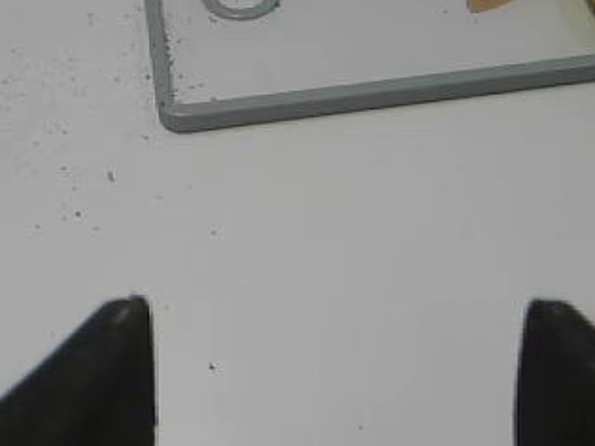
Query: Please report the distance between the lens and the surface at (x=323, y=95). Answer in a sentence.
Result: From the look of it, the surface at (x=323, y=95) is 41.3 cm from the camera.
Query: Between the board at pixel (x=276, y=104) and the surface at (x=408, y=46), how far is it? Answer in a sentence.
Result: The estimated distance from the board at pixel (x=276, y=104) to the surface at (x=408, y=46) is 7.2 cm.
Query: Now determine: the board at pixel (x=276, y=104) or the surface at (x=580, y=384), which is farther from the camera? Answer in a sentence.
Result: In this photo, of the board at pixel (x=276, y=104) and the surface at (x=580, y=384), the more distant one is the board at pixel (x=276, y=104).
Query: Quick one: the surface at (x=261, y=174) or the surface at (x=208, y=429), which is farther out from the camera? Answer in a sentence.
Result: Of the pair the surface at (x=208, y=429) and the surface at (x=261, y=174), the one farther out is the surface at (x=261, y=174).
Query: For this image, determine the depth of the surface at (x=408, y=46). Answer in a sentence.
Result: The camera is separated from the surface at (x=408, y=46) by 43.1 cm.
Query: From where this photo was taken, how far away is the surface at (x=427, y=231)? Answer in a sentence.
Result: In camera coordinates, the surface at (x=427, y=231) has a depth of 38.4 cm.
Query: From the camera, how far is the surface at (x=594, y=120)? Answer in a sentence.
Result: From where the picture was taken, the surface at (x=594, y=120) is about 41.7 cm away.
